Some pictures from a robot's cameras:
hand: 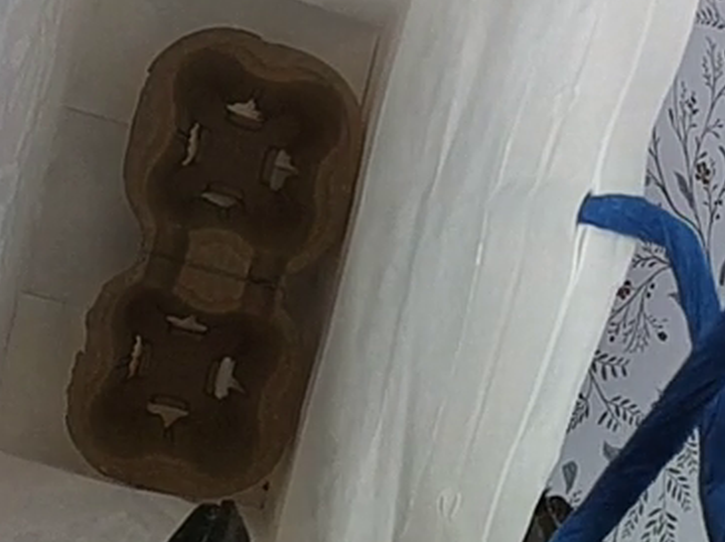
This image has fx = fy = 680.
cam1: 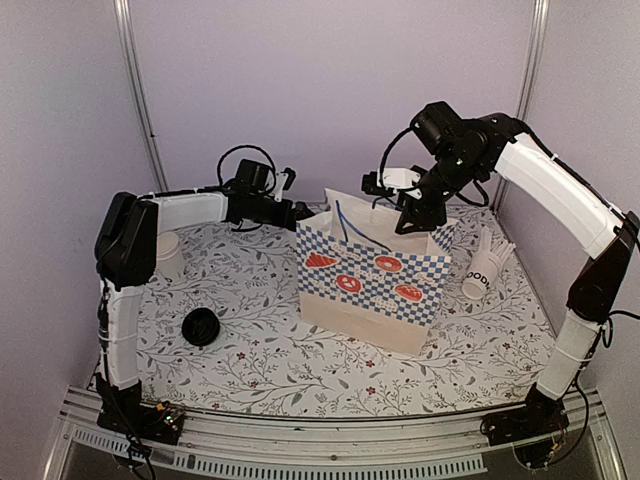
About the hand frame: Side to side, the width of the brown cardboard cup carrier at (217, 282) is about 3.5 inches.
